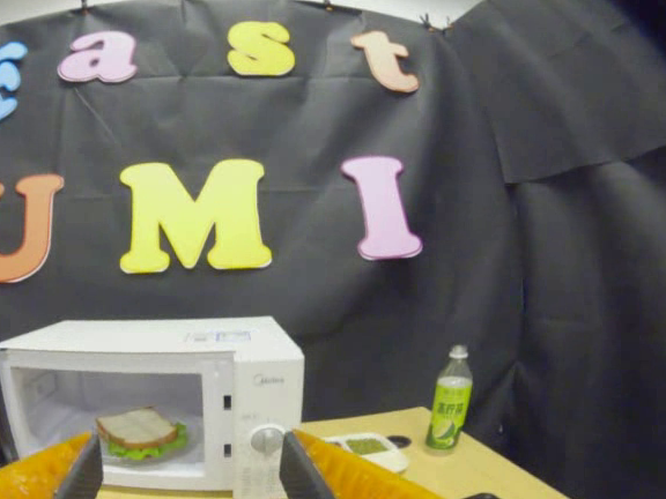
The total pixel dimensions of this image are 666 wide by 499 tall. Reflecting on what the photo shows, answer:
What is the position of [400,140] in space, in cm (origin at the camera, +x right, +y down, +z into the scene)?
(21.3, -34.1, 100.2)

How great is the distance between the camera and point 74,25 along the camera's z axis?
72.4cm

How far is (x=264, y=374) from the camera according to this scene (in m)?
0.399

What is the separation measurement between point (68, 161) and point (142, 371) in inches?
26.21

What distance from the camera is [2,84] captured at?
0.610 meters

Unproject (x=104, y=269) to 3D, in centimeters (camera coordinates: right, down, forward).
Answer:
(-50.2, 4.4, 70.8)

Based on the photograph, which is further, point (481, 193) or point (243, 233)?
point (481, 193)

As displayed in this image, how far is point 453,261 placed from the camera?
0.984 m

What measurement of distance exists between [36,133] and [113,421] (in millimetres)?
801

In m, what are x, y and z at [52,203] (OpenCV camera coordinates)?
(-0.630, -0.145, 0.673)

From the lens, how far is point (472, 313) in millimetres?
976

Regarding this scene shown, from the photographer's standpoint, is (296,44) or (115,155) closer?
(115,155)

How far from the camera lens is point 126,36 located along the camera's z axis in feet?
2.653

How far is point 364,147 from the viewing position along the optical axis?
38.22 inches

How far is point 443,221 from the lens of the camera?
3.262 feet

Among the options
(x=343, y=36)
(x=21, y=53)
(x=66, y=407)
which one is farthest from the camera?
(x=343, y=36)

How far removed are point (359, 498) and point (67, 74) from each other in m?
1.120

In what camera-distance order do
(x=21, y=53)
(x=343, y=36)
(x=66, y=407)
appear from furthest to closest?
(x=343, y=36)
(x=21, y=53)
(x=66, y=407)

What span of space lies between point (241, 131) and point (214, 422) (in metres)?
0.766

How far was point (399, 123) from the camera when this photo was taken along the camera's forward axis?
1015mm

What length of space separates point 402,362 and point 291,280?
0.377 metres

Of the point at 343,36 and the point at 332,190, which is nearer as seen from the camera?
the point at 332,190

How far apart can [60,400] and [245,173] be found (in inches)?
27.97
